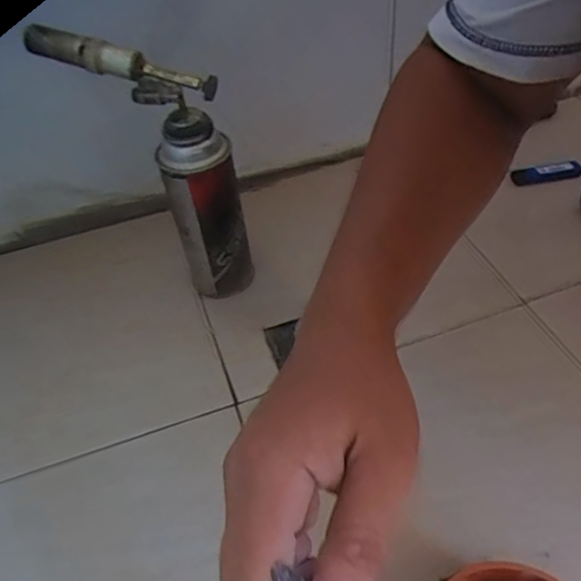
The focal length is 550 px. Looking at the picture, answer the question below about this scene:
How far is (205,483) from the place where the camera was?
43.0cm

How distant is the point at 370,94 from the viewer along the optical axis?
657 mm

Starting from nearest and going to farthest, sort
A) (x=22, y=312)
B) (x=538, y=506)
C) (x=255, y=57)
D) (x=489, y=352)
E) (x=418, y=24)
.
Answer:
(x=538, y=506)
(x=255, y=57)
(x=489, y=352)
(x=22, y=312)
(x=418, y=24)

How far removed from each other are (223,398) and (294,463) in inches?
11.24

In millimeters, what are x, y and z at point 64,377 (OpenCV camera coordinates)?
(-214, 82, 517)

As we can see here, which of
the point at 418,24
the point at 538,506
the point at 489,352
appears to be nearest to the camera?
the point at 538,506

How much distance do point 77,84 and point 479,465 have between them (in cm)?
46.6

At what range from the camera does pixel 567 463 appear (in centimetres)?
41.2

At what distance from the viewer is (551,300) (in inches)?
20.84

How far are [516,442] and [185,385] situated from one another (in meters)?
0.286

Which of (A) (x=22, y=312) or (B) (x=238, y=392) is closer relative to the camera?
(B) (x=238, y=392)

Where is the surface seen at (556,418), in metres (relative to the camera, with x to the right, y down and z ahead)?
(0.213, 0.102, 0.440)

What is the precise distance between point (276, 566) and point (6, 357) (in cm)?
42.4

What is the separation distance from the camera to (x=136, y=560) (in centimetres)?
39.4

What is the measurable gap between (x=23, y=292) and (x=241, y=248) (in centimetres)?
24.0

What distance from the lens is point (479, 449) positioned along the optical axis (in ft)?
1.426

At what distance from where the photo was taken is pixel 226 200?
474 mm

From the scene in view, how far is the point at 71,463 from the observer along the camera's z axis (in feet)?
1.470

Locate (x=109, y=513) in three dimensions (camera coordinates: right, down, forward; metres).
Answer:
(-0.138, 0.170, 0.418)

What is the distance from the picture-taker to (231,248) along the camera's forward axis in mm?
520

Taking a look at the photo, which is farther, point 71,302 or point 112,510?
point 71,302

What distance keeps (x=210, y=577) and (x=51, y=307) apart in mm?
321

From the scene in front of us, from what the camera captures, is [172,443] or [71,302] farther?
[71,302]
